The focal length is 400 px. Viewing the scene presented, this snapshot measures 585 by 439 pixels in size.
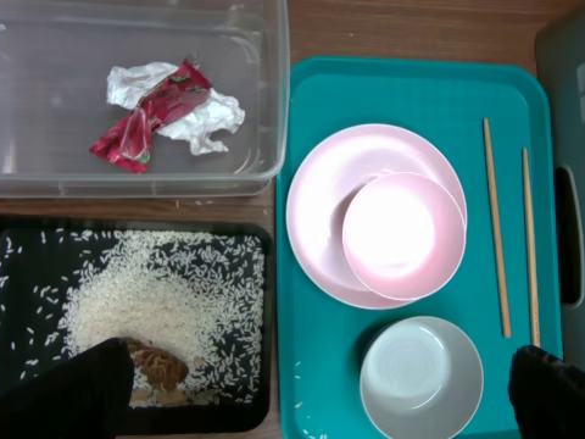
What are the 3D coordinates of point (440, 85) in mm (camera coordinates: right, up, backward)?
(165, 148, -428)

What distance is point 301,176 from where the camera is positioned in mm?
388

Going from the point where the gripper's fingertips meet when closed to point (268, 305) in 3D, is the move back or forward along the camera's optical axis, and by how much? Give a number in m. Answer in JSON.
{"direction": "forward", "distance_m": 0.299}

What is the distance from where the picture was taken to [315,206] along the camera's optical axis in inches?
15.57

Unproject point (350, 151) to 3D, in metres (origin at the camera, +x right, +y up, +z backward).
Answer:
(0.059, 0.068, -0.397)

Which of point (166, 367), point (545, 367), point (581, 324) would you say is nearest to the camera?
point (545, 367)

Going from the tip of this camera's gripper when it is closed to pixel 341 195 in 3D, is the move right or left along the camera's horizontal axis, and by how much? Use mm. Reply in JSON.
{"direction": "right", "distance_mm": 45}

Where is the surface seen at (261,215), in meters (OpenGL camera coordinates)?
(-0.031, 0.004, -0.407)

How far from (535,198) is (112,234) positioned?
447 mm

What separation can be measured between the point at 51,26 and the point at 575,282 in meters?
0.594

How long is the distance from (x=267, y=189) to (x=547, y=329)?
339 mm

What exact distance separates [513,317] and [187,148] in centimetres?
38.9

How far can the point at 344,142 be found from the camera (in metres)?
0.393

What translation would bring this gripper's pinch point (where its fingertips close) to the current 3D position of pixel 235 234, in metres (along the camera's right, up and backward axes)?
(-0.062, 0.019, -0.307)

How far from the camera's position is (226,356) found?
39.2 cm

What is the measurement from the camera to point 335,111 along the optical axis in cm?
41.9

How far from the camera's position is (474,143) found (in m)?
0.426

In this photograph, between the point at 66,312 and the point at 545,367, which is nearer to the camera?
the point at 545,367

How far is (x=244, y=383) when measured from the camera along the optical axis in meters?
0.391

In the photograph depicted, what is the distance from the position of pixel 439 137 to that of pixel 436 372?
251 mm

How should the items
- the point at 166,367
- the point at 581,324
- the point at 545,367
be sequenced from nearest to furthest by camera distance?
the point at 545,367 < the point at 166,367 < the point at 581,324

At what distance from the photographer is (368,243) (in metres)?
0.399

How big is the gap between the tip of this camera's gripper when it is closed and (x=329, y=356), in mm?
324

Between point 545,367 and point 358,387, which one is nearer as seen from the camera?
point 545,367

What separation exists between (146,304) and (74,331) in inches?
2.69

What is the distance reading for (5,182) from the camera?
386mm

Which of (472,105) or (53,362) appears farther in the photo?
(472,105)
